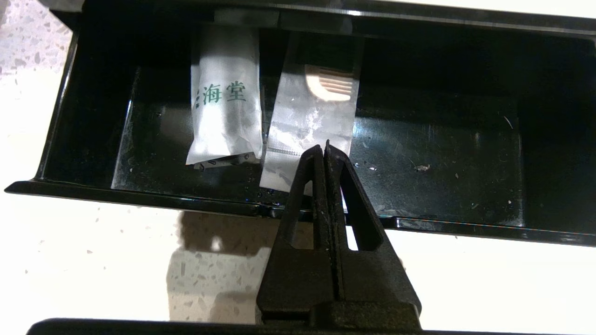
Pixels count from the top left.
Question: Estimate the real-world distance between the surface at 76,247 and the white sachet at 226,102.
1. 4.2 centimeters
2. 6.6 centimeters
3. 2.7 centimeters
4. 10.4 centimeters
Answer: 4

Question: What's the range from the camera to the white sachet at 226,102?
1. 13.4 centimeters
2. 7.2 centimeters
3. 24.8 centimeters
Answer: 1

Question: Say whether the surface at 332,159 sits closer to the lens than the surface at 262,251 does.
1. Yes
2. No
Answer: 1

Question: What's the depth to the surface at 35,42?
1. 16.6 centimeters
2. 8.9 centimeters
Answer: 1

Question: Could you tell me how far apart the surface at 35,42 and the surface at 332,159 really are?
1. 17.8 centimeters
2. 10.0 centimeters
3. 31.7 centimeters
Answer: 1

